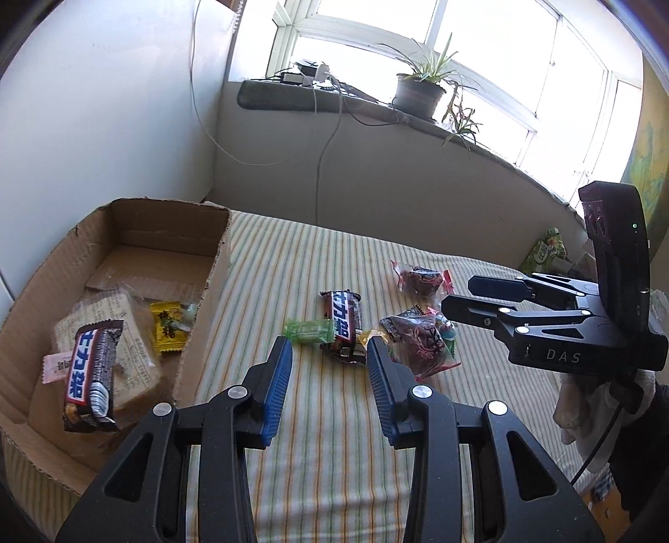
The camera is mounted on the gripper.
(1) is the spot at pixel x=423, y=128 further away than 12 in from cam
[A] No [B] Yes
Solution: [B]
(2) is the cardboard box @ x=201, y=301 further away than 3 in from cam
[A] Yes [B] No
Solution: [A]
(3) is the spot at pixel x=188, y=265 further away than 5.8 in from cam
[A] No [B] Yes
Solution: [B]
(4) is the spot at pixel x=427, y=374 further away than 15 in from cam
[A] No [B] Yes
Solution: [A]
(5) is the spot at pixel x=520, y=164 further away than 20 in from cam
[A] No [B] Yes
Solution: [B]
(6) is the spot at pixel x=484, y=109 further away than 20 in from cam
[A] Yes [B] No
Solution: [A]
